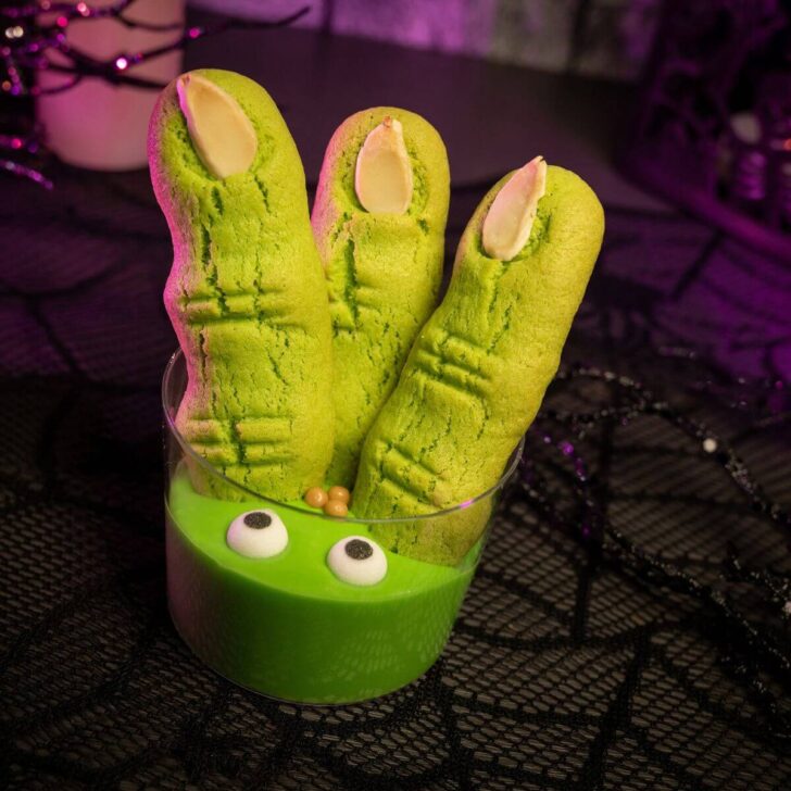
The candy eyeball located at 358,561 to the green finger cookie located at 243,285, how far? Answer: Approximately 2.4 in
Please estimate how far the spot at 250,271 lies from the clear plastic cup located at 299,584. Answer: Approximately 2.6 in
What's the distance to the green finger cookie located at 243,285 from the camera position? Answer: Approximately 11.9 in
